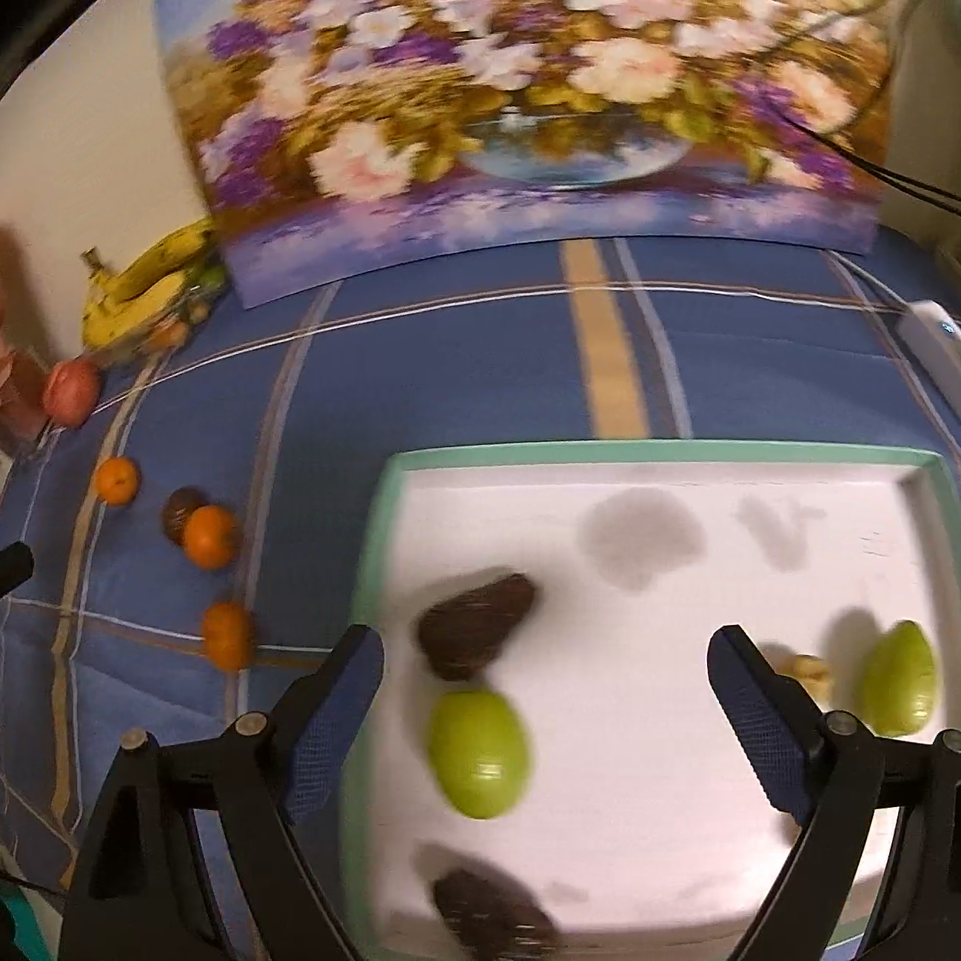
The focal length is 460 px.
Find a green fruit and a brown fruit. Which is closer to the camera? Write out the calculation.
Green fruit: pixel (480, 762), depth: about 13.5 cm
Brown fruit: pixel (463, 631), depth: about 16.6 cm
Depths: 13.5 < 16.6
Answer: green fruit
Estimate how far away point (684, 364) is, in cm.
24.1
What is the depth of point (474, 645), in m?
0.17
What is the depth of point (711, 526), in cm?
20.4
